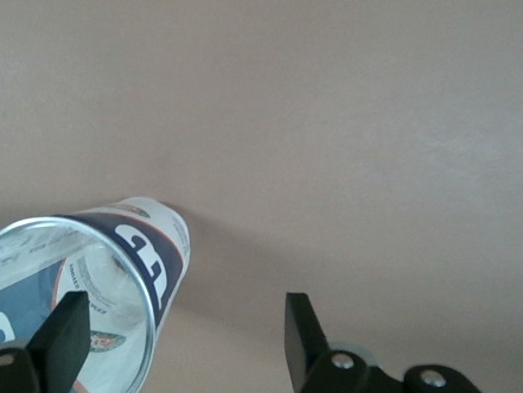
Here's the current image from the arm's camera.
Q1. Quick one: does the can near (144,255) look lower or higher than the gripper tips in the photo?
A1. higher

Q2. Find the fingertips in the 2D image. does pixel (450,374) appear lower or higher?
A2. lower

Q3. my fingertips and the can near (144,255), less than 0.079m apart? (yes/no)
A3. yes

